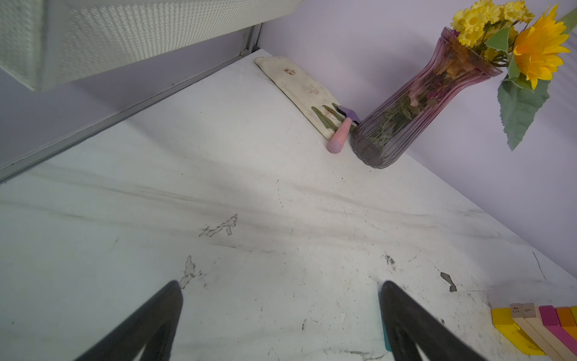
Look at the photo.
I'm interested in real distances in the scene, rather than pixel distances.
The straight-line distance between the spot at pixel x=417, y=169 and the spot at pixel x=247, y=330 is 497 mm.
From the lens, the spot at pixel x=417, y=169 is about 496 mm away.
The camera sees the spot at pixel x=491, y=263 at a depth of 411 mm.
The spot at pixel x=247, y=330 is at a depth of 193 mm.
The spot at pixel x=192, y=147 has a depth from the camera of 277 mm.
